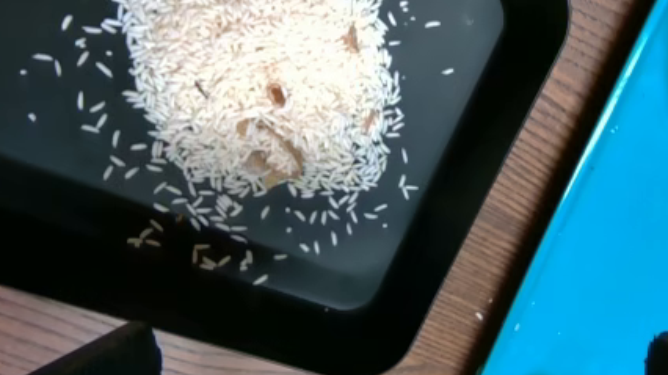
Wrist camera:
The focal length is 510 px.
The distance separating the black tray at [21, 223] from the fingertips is 19 centimeters.
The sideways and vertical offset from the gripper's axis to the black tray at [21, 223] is 16 centimeters to the left and 4 centimeters down.
